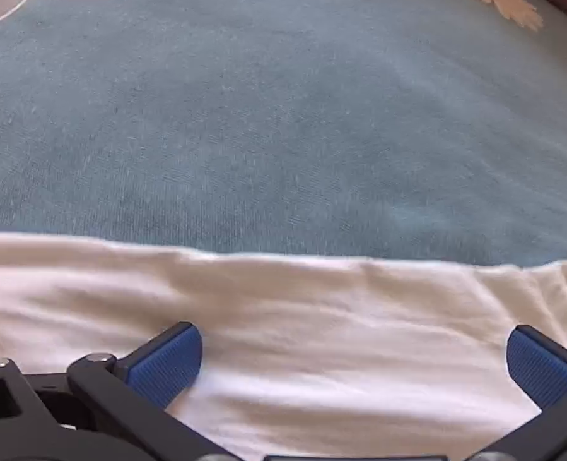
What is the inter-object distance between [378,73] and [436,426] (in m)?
0.201

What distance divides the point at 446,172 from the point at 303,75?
93 millimetres

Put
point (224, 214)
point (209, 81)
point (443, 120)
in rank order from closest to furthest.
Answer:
point (224, 214), point (209, 81), point (443, 120)

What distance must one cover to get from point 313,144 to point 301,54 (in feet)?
0.230

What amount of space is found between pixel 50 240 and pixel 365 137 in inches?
6.15

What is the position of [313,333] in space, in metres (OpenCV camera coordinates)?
(0.010, 0.036, 0.162)

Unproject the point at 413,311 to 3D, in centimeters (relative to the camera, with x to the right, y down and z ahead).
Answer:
(5.1, 3.2, 18.1)

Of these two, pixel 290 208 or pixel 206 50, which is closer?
pixel 290 208

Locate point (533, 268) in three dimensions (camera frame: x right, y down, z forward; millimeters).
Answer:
(130, 21, 221)

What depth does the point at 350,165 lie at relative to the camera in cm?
21.7

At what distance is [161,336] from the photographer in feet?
0.418

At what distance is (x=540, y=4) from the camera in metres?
0.511

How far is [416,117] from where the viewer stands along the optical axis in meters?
0.256

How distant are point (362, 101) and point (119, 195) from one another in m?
0.140

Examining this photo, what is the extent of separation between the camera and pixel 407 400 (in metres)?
0.156

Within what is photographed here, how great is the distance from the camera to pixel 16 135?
0.172m

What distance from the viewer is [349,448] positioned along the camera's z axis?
0.141 meters

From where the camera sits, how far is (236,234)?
0.179 m

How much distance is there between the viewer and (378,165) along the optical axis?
8.78 inches

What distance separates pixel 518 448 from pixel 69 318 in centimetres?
12.8

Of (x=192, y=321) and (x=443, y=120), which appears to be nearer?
(x=192, y=321)

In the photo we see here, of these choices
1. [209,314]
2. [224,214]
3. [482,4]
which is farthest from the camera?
[482,4]

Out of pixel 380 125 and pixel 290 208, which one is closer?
pixel 290 208
